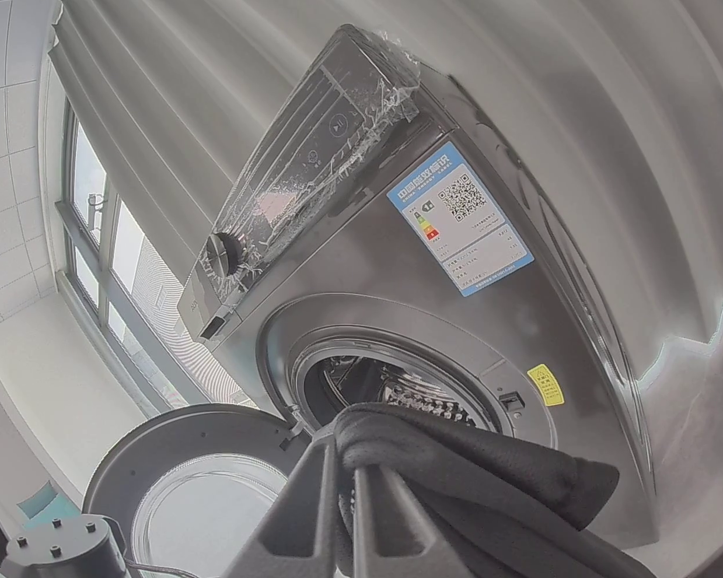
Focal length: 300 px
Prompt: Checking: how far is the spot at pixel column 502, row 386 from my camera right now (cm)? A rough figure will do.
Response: 29 cm

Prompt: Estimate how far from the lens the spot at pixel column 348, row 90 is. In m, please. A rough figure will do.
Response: 0.20 m

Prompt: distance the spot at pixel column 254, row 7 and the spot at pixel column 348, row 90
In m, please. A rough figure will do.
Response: 0.71 m

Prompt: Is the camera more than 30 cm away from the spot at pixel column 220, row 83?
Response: Yes

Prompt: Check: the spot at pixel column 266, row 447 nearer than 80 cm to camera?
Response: Yes

